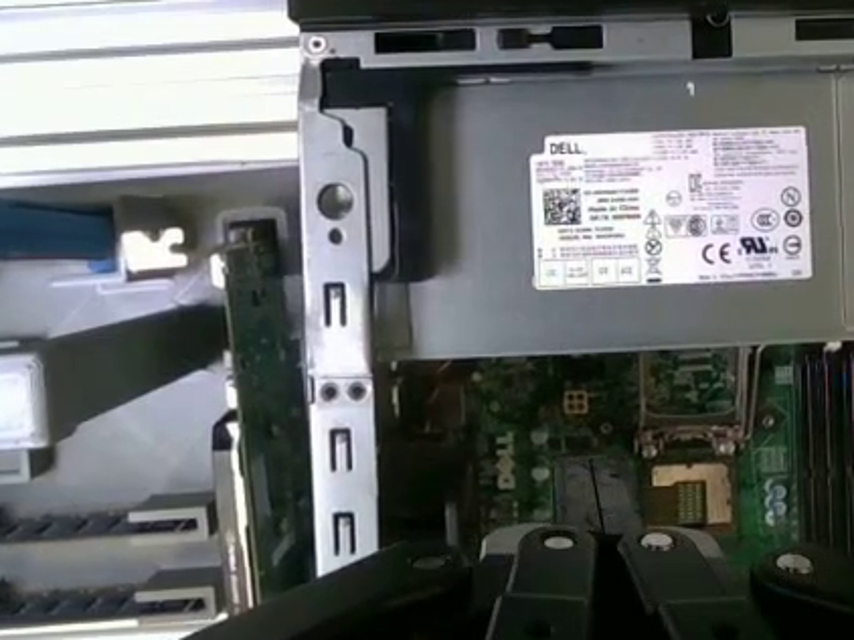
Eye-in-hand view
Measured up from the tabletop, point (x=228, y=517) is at 71 millimeters.
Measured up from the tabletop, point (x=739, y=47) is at 162 millimeters.
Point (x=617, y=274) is 151 millimeters above the tabletop.
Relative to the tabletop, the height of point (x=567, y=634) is 287 millimeters.
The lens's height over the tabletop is 374 millimeters.
